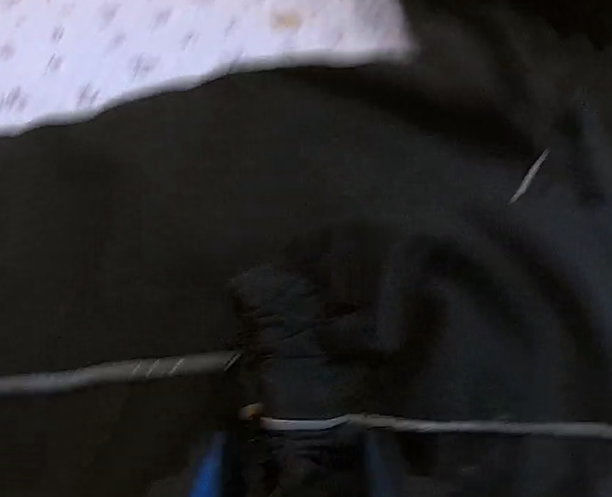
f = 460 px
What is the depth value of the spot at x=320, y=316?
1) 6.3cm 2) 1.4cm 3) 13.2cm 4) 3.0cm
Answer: 3) 13.2cm
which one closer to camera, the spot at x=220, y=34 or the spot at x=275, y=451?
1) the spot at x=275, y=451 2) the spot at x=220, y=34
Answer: 1) the spot at x=275, y=451
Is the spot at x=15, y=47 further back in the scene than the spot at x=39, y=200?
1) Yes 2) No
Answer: 1) Yes
